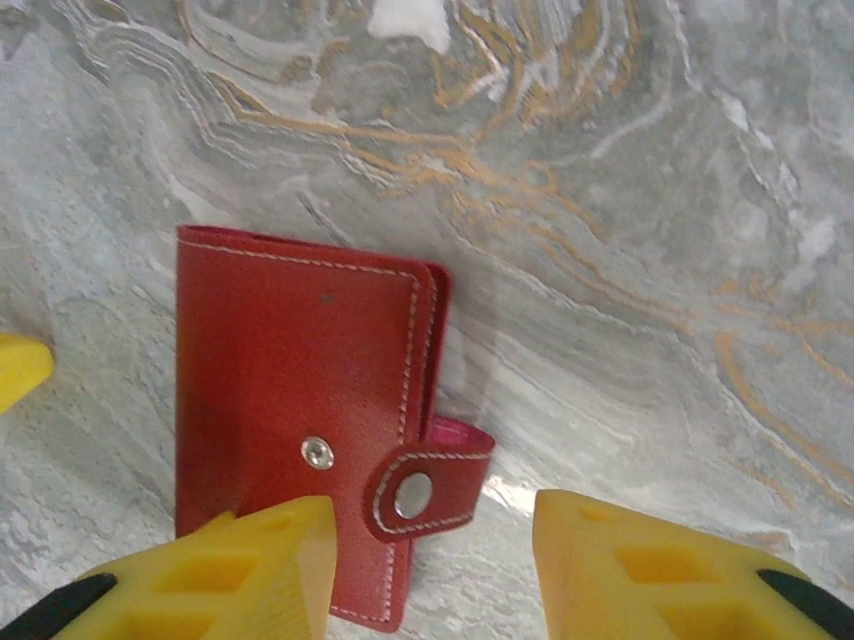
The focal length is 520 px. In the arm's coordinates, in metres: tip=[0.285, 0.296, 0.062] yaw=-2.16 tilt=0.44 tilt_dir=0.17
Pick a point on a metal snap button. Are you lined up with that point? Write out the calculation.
Metal snap button: pixel (414, 494)
Where the gripper would land: (471, 459)
Error right in the image ~ -0.009 m
Error up in the image ~ -0.004 m
Image right, in the arm's axes = (cos(yaw), sin(yaw)) = (cos(-2.16), sin(-2.16)) = (-0.556, -0.831)
Image up, in the arm's axes = (-sin(yaw), cos(yaw)) = (0.831, -0.556)
Move = error right * image right + error up * image up = -0.009 * (-0.556, -0.831) + (-0.004) * (0.831, -0.556) = (0.002, 0.010) m
Goal = tip + move = (0.285, 0.296) + (0.002, 0.010) = (0.287, 0.306) m
Distance to move = sqrt(0.002**2 + 0.010**2) = 0.010 m
Lined up (within 0.02 m)? 0.010 < 0.02, so yes
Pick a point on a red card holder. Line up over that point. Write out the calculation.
Red card holder: pixel (310, 343)
Where the gripper would land: (471, 459)
Error right in the image ~ -0.039 m
Error up in the image ~ 0.026 m
Image right, in the arm's axes = (cos(yaw), sin(yaw)) = (cos(-2.16), sin(-2.16)) = (-0.556, -0.831)
Image up, in the arm's axes = (-sin(yaw), cos(yaw)) = (0.831, -0.556)
Move = error right * image right + error up * image up = -0.039 * (-0.556, -0.831) + 0.026 * (0.831, -0.556) = (0.043, 0.018) m
Goal = tip + move = (0.285, 0.296) + (0.043, 0.018) = (0.328, 0.314) m
Distance to move = sqrt(0.043**2 + 0.018**2) = 0.047 m
Lined up before moving (within 0.02 m)? 0.047 >= 0.02, so no
